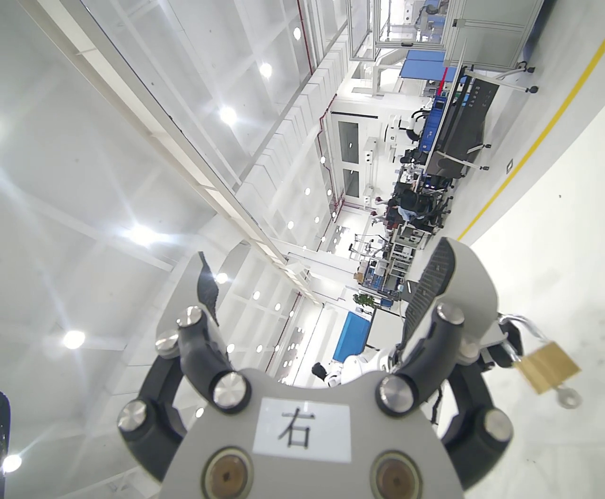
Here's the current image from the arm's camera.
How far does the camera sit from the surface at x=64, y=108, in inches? approx. 80.0 in
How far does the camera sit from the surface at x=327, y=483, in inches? approx. 1.9 in
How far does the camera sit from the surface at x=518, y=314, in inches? approx. 14.7 in
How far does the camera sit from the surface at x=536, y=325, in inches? approx. 12.7 in
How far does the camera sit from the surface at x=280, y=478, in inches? approx. 1.9 in
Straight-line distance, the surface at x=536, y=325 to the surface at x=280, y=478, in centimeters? approx. 46.6 cm
